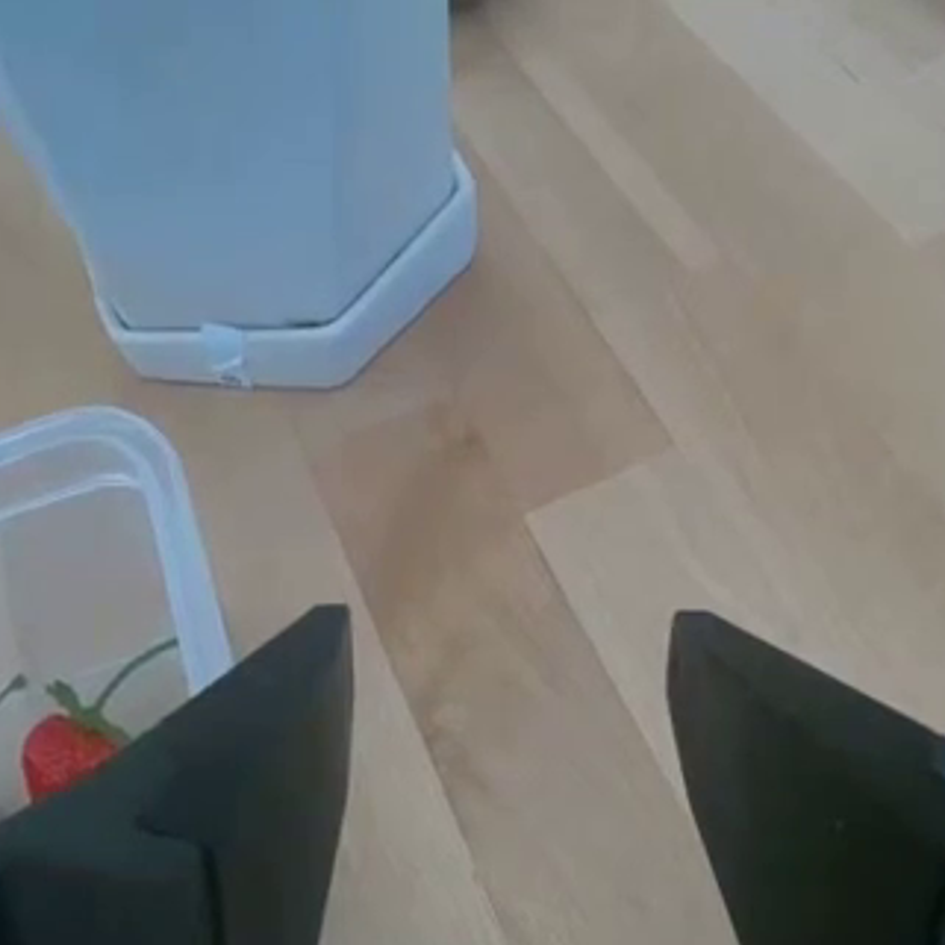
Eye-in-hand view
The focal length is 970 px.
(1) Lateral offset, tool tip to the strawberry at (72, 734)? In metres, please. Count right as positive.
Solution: -0.093
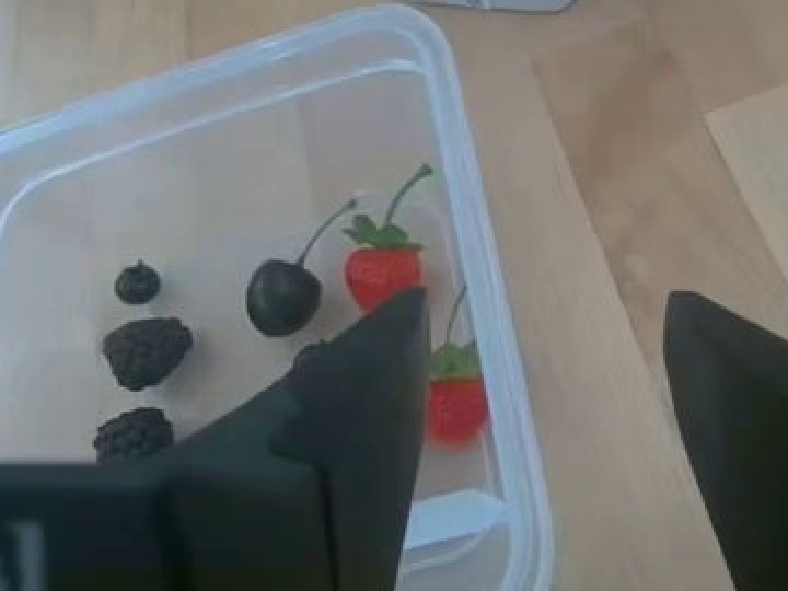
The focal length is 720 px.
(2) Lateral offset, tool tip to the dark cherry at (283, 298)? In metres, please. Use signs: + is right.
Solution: -0.072
